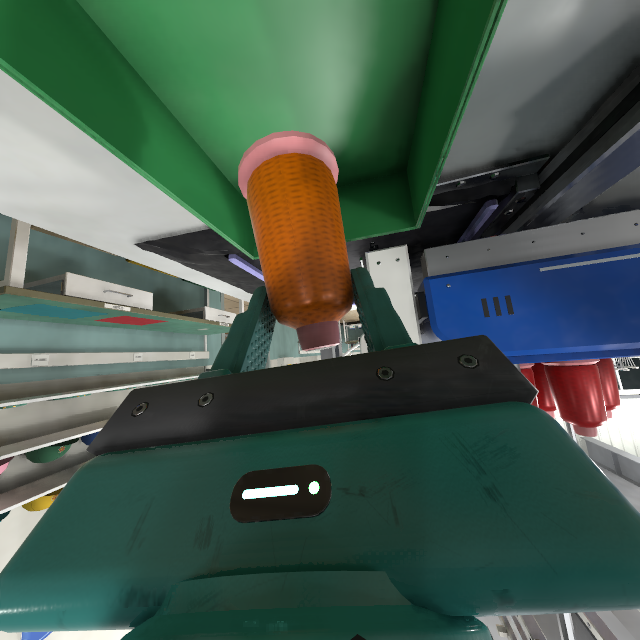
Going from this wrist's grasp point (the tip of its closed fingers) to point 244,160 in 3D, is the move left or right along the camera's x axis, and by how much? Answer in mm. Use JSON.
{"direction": "left", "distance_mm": 37}

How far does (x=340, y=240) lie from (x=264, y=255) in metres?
0.04

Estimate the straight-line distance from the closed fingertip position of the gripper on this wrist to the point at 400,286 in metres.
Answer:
0.25

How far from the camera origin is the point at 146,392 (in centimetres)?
7.2

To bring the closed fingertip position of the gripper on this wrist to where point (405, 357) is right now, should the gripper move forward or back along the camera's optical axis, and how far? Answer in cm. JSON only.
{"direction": "back", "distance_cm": 8.9}

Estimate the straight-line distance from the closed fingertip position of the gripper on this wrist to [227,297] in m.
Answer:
4.20

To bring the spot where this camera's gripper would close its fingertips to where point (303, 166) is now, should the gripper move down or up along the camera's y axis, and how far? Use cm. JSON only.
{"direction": "up", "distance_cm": 6.3}

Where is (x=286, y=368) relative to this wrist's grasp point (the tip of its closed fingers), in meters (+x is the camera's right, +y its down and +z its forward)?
(-0.005, 0.034, -0.084)

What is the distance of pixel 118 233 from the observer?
36.8 centimetres

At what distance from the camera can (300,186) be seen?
0.12 metres

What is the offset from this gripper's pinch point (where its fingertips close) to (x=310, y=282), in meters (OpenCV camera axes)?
(0.000, 0.001, -0.036)

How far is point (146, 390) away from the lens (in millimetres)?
72

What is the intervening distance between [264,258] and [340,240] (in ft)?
0.14

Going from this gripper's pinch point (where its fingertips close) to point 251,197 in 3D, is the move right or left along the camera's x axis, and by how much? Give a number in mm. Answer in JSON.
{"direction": "left", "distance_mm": 35}

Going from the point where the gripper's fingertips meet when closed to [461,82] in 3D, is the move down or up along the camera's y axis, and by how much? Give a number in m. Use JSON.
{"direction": "up", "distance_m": 0.117}

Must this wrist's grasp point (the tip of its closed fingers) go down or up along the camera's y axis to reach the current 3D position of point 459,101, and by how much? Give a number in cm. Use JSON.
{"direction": "up", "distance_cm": 11.1}

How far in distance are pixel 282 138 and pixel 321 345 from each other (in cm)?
11.1

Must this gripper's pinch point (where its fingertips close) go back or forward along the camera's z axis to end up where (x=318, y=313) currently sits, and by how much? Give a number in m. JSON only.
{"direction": "back", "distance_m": 0.032}

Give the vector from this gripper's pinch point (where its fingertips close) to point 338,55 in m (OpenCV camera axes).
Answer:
(0.019, -0.178, 0.018)

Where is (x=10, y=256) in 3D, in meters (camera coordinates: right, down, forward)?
(-1.285, -0.264, 0.942)
